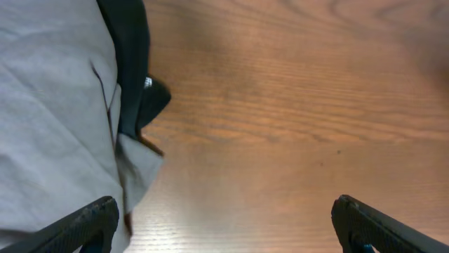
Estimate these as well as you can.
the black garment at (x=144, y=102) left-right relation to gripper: left
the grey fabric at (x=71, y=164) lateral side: left
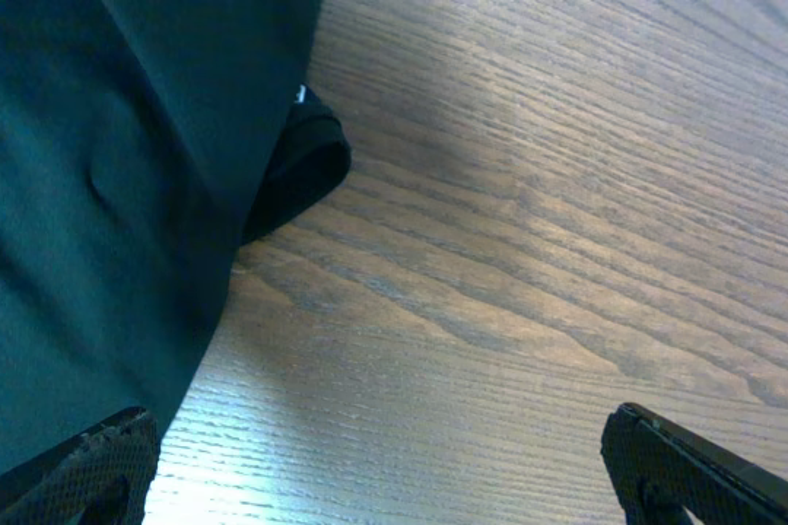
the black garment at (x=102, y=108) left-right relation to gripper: left
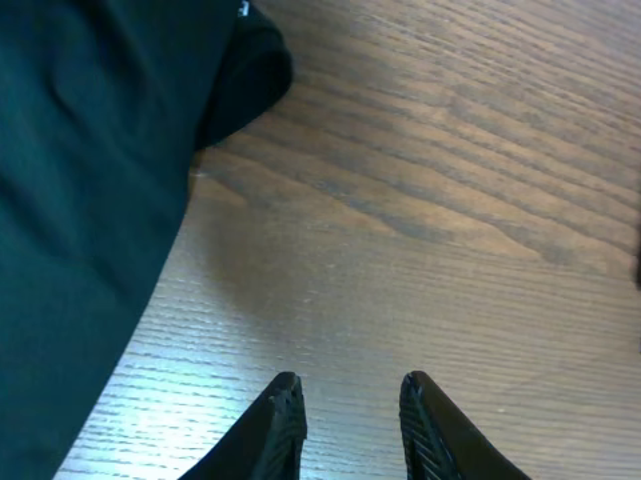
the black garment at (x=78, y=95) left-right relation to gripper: left
